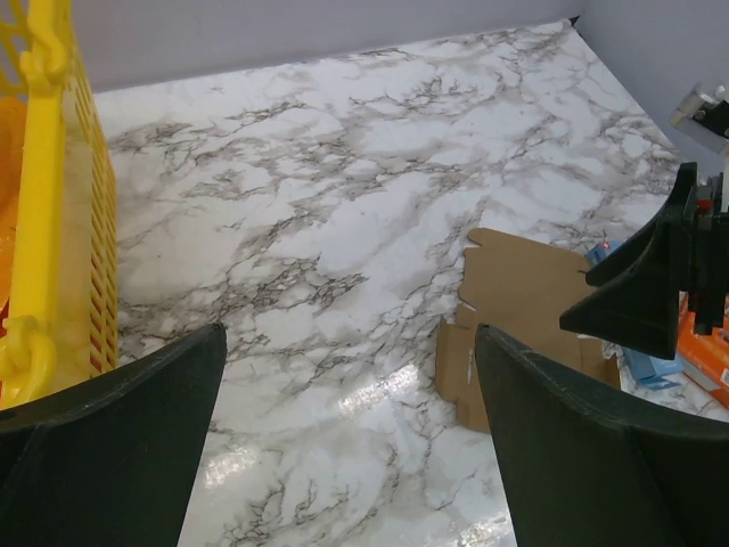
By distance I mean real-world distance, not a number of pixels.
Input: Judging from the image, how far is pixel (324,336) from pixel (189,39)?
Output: Approx. 383 millimetres
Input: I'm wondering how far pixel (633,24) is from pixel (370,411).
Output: Approx. 747 millimetres
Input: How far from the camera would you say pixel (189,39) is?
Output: Approx. 517 millimetres
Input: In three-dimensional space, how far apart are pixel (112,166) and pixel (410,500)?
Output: Approx. 427 millimetres
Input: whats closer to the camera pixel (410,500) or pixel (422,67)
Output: Pixel (410,500)
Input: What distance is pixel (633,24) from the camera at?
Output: Approx. 714 millimetres
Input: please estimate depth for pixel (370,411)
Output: Approx. 420 millimetres
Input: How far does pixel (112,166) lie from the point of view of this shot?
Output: Approx. 439 millimetres
